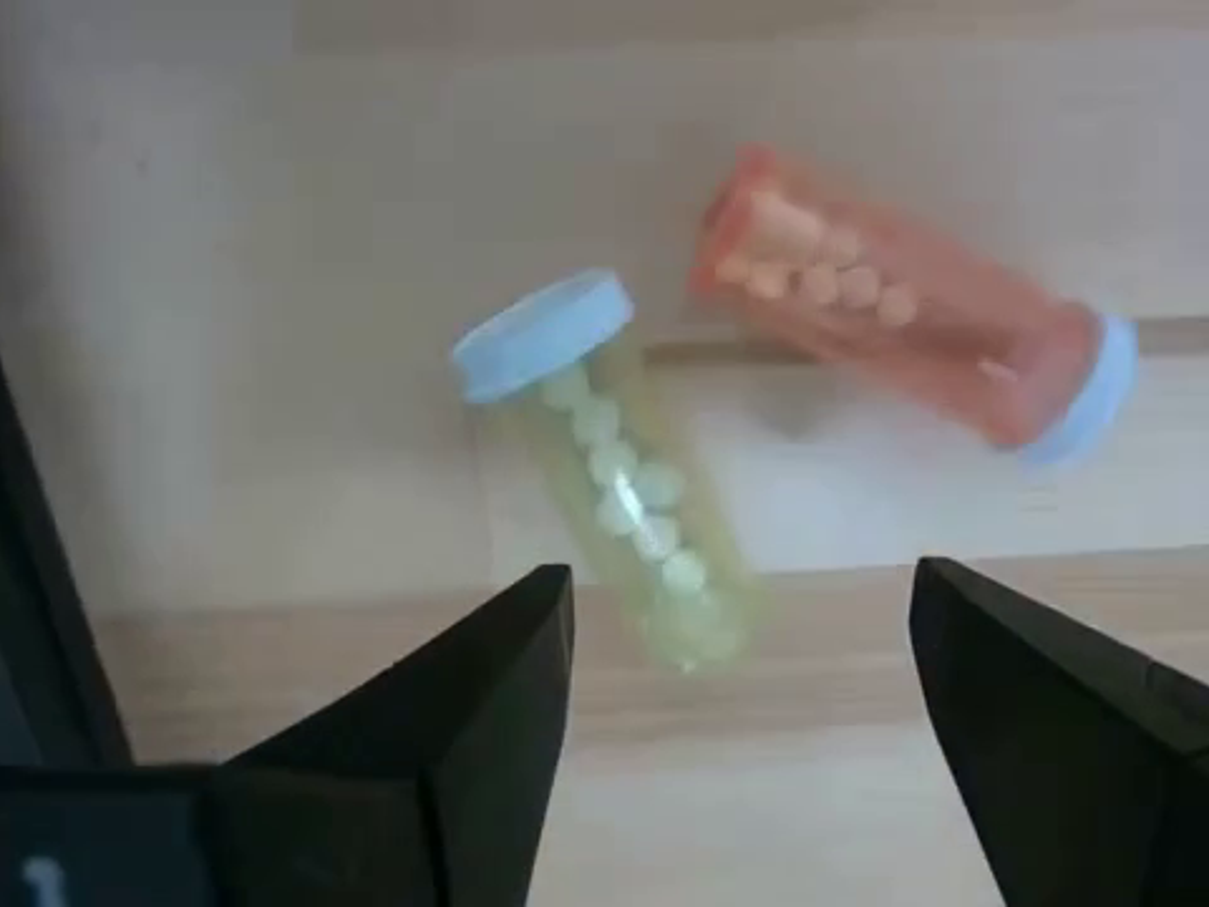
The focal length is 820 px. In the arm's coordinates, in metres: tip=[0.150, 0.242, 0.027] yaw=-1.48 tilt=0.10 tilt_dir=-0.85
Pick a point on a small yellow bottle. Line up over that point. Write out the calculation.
Small yellow bottle: at (550, 356)
Going straight down, the gripper lands at: (711, 505)
Offset right in the image ≈ -0.025 m
Offset up in the image ≈ 0.031 m
Image right, in the arm's axes = (cos(yaw), sin(yaw)) = (cos(-1.48), sin(-1.48)) = (0.091, -0.996)
Image up, in the arm's axes = (-sin(yaw), cos(yaw)) = (0.996, 0.091)
Move = offset right × image right + offset up × image up = -0.025 × (0.091, -0.996) + 0.031 × (0.996, 0.091) = (0.029, 0.028) m
New position = tip + move = (0.150, 0.242) + (0.029, 0.028) = (0.179, 0.270) m
Distance to move = √(0.029² + 0.028²) = 0.040 m
Already lined up (within 0.02 m)? 0.040 ≥ 0.02, so no
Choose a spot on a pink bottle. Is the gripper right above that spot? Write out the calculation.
Pink bottle: at (842, 275)
Going straight down, the gripper lands at: (711, 505)
Offset right in the image ≈ 0.019 m
Offset up in the image ≈ 0.040 m
Image right, in the arm's axes = (cos(yaw), sin(yaw)) = (cos(-1.48), sin(-1.48)) = (0.091, -0.996)
Image up, in the arm's axes = (-sin(yaw), cos(yaw)) = (0.996, 0.091)
Move = offset right × image right + offset up × image up = 0.019 × (0.091, -0.996) + 0.040 × (0.996, 0.091) = (0.042, -0.015) m
New position = tip + move = (0.150, 0.242) + (0.042, -0.015) = (0.192, 0.227) m
Distance to move = √(0.042² + (-0.015)²) = 0.045 m
Lined up (within 0.02 m)? 0.045 ≥ 0.02, so no
